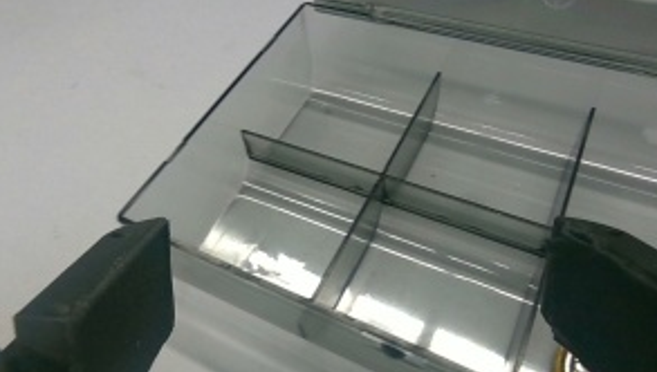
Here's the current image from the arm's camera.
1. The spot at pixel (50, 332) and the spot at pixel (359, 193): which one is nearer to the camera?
The spot at pixel (50, 332)
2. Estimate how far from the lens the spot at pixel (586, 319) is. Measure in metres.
0.083 metres
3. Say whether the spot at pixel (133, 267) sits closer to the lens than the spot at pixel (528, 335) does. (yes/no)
Yes
